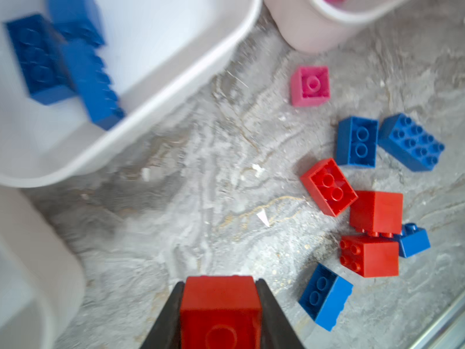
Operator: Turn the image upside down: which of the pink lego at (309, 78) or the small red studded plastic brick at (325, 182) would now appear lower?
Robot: the pink lego
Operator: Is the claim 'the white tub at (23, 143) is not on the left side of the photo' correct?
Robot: no
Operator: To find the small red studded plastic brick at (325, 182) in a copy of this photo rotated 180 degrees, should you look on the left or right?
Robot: left
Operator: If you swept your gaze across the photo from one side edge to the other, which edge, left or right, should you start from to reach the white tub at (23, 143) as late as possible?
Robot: right
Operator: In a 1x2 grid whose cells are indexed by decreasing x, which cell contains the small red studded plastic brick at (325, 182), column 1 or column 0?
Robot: column 0
